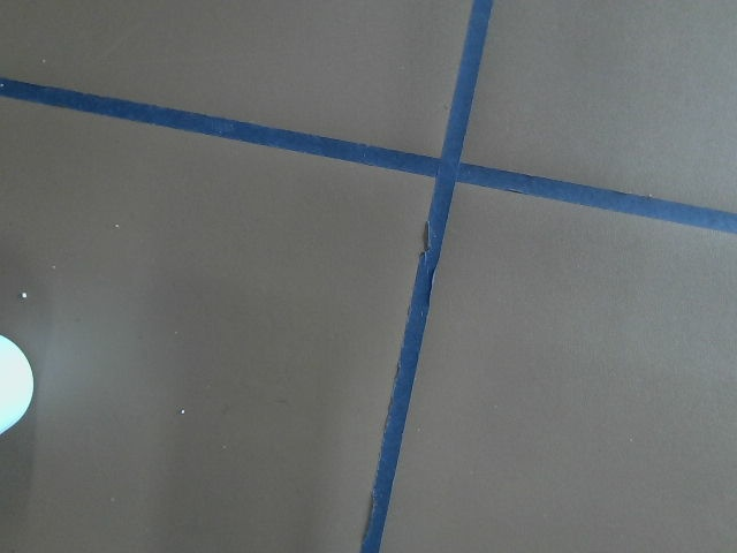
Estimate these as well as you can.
Query: From where this photo was taken, how far away is the point at [317, 85]?
Result: Around 27.9 centimeters
Query: What's the camera depth reading for the point at [477, 110]?
Result: Around 27.6 centimeters
Query: Estimate the real-world distance between the point at [317, 85] and the point at [679, 113].
Result: Around 18.7 centimeters
Query: How far is the point at [122, 415] from me, looking through this camera?
Result: Around 29.4 centimeters
Query: i need the depth for the point at [679, 113]
Result: Around 27.1 centimeters
Query: camera to the point at [557, 326] distance pls
Result: Around 28.0 centimeters
Query: How far would I have to move to get from the point at [477, 110] to the point at [412, 127] in a straight line?
Result: Around 3.4 centimeters
Query: Would you say the point at [412, 127] sits under 20 centimeters away from the camera? (yes/no)
Result: No
